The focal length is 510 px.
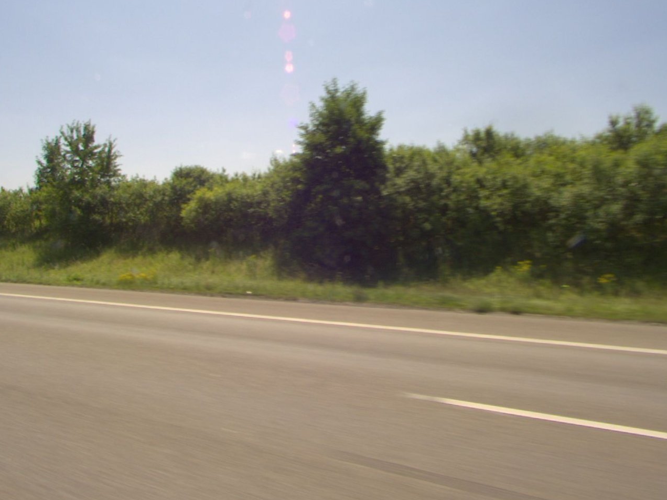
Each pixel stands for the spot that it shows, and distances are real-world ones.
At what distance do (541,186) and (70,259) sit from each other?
81.5 feet

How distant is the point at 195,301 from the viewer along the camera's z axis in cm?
1340

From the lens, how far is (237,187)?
2619 cm

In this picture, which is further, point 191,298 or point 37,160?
point 37,160

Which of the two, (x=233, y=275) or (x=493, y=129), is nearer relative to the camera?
(x=233, y=275)

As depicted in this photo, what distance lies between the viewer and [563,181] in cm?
1978

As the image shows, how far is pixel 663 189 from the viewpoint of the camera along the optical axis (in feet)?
59.8

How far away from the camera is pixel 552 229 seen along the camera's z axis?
19804 mm

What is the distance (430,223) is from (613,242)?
6461 millimetres

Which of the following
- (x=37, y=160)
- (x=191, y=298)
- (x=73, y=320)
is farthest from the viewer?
(x=37, y=160)

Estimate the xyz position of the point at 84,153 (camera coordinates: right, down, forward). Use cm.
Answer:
(-1566, -585, 3113)

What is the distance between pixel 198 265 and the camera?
24308 millimetres

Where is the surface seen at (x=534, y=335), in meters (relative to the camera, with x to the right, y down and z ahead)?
(3.31, 1.36, 8.86)

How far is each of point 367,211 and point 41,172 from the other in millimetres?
29645

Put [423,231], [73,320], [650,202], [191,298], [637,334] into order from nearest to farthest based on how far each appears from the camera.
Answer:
[637,334]
[73,320]
[191,298]
[650,202]
[423,231]

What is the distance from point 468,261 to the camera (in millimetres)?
20033

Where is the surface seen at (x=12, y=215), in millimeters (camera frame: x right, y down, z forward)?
(-22499, -2302, 34439)

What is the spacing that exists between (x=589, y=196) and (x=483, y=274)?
4.17m

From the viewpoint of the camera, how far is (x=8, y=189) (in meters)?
39.1

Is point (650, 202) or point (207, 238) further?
point (207, 238)

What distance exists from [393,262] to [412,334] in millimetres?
12119

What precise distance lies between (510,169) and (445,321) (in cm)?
1226

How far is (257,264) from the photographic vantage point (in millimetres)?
23260
